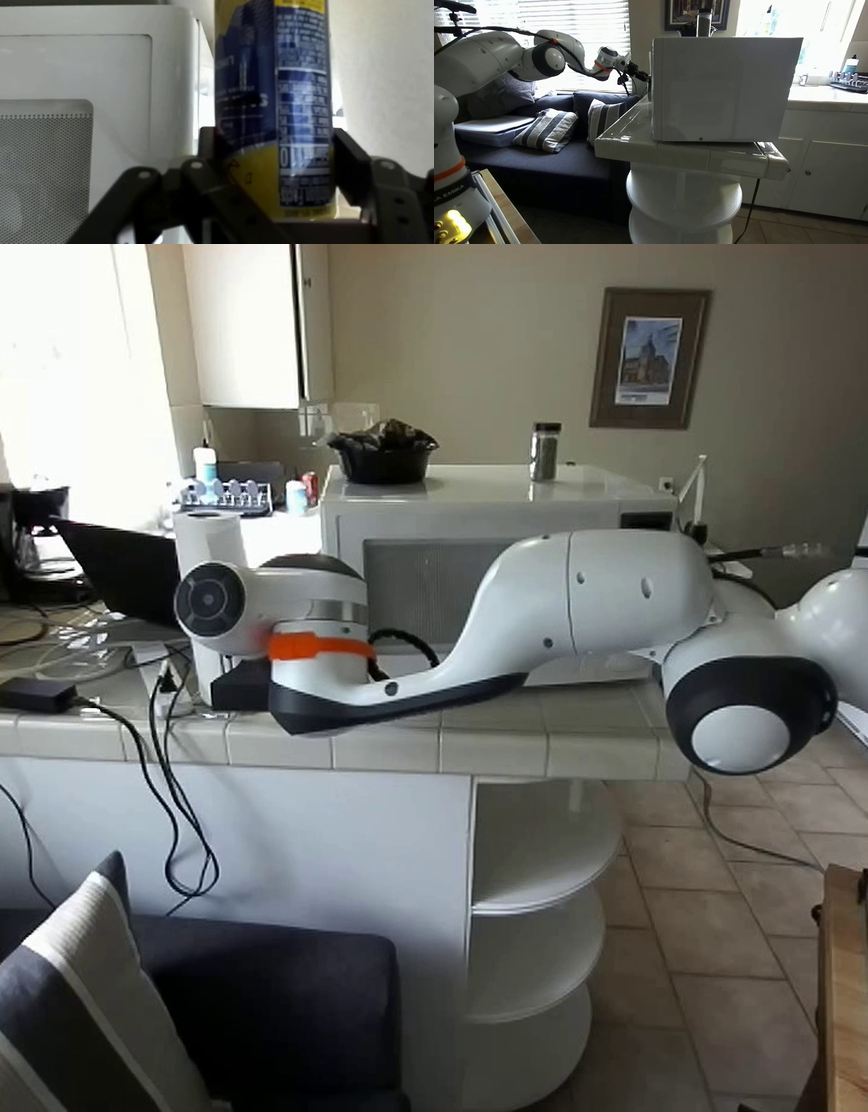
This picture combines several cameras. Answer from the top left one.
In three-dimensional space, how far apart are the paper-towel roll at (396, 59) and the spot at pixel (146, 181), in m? 0.138 m
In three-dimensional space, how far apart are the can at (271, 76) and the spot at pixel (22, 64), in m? 0.155 m
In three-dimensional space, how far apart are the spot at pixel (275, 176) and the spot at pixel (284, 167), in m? 0.005 m
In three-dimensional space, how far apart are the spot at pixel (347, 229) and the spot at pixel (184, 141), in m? 0.117 m
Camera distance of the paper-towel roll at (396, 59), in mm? 167 mm
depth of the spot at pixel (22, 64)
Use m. 0.198 m
